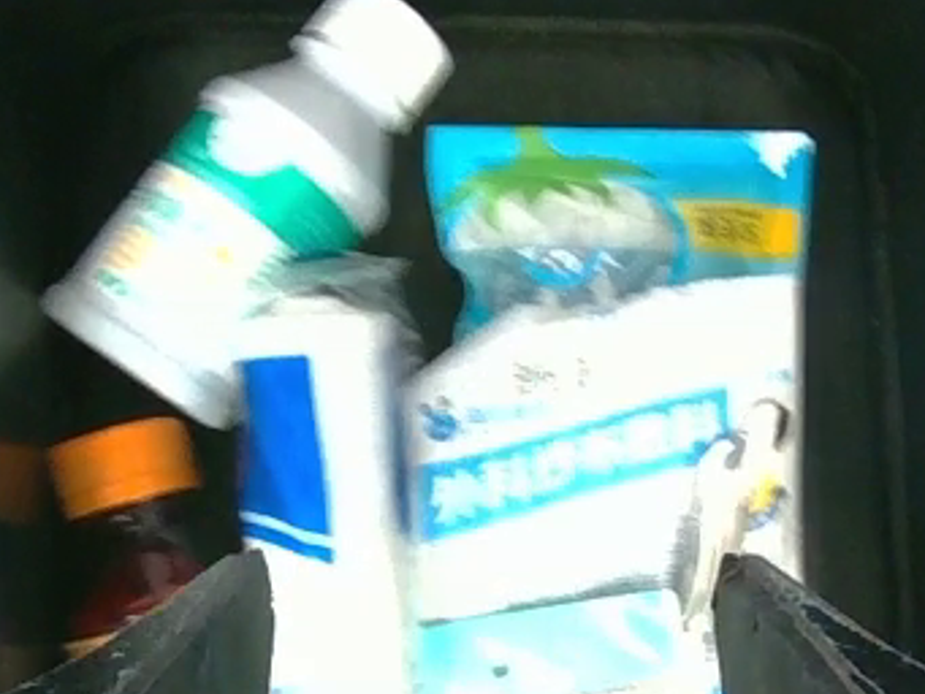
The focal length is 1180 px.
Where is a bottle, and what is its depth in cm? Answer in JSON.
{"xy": [267, 185], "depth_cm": 24.2}
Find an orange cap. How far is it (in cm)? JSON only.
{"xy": [123, 467], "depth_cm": 24.4}
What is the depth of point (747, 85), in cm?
31.1
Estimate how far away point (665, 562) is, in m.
0.26
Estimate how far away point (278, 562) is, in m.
0.23
